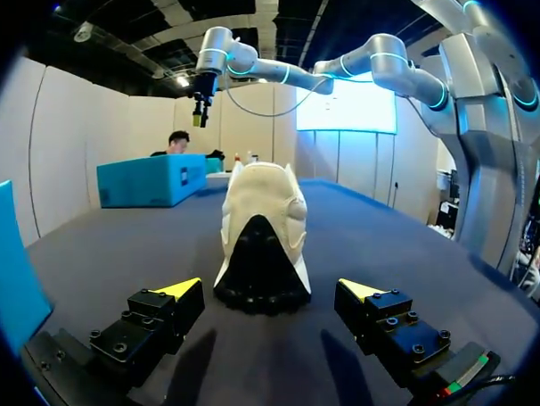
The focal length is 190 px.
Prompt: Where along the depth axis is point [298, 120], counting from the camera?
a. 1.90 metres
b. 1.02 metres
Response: a

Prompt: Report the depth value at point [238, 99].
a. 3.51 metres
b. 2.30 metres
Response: b

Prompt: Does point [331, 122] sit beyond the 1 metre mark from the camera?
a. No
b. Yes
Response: b

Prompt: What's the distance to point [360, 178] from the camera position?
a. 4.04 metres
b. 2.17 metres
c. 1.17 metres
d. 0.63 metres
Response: b

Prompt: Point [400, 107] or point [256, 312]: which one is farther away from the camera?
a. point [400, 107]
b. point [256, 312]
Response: a

